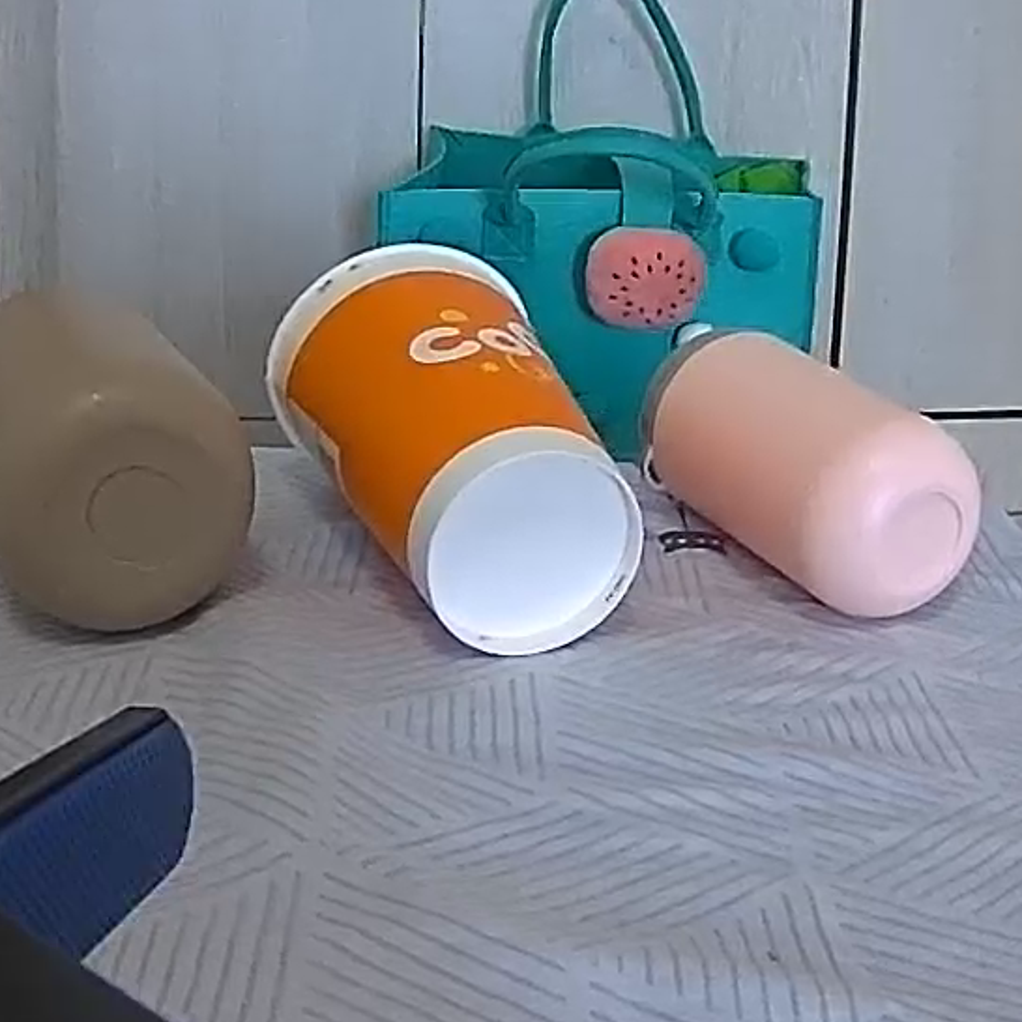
[request] Suppose the camera were aimed squarely at the tan cup at (100, 461). Which way, left or right, should it pan to center the pink cup at (817, 470)?
[reply] right
[request] If the tan cup at (100, 461) were pushed to the left in the image, would it end up nearer the photo's centre?
[reply] no
